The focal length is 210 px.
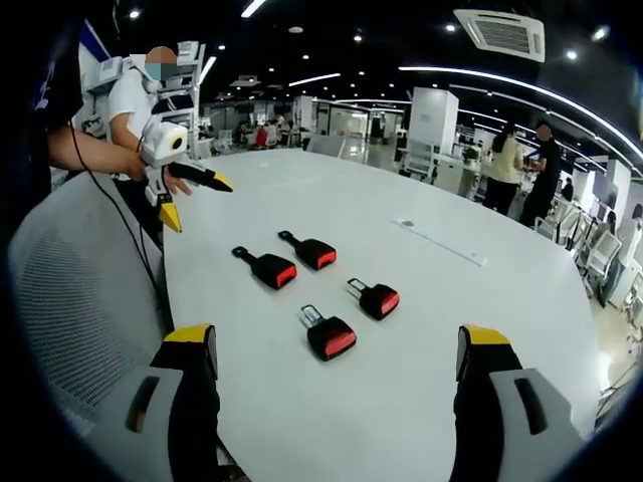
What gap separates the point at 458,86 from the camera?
10.990 feet

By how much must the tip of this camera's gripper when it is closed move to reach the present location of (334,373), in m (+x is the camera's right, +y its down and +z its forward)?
(0.003, 0.104, 0.100)

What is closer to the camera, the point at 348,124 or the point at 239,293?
the point at 239,293

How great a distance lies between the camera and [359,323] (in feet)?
0.991

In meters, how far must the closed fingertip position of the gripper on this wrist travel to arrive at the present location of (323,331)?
0.146

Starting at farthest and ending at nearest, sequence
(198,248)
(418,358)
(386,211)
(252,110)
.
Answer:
(252,110), (386,211), (198,248), (418,358)

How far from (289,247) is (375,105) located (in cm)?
672.9

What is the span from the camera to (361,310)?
0.325 meters

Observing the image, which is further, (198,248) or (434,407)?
(198,248)

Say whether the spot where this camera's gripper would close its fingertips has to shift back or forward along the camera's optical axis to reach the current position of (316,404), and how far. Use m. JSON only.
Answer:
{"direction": "forward", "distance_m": 0.061}

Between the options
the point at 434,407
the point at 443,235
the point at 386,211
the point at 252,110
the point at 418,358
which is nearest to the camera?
the point at 434,407

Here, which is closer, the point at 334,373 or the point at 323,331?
the point at 334,373

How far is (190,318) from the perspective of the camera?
10.37 inches

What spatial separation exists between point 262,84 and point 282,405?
6.909 meters

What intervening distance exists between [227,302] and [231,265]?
0.103 m

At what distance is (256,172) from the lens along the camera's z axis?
3.448 ft

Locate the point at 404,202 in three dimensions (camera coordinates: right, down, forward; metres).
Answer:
(0.316, -0.152, 0.837)

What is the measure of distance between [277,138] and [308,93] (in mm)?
2890

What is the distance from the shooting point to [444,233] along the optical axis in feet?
2.048

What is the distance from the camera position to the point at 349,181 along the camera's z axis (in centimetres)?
101.0

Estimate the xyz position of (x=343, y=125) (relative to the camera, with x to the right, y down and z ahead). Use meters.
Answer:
(0.449, -3.476, 5.826)

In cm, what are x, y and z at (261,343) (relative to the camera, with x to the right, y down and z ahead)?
(-9.0, 14.2, 25.3)

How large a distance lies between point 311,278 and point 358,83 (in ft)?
20.655

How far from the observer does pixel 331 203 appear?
72.9 cm

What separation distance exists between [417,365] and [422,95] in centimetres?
519.3

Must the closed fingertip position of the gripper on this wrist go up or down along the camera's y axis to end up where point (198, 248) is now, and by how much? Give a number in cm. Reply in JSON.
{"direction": "up", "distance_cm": 4.0}

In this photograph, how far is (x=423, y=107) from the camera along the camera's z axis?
3.741 m
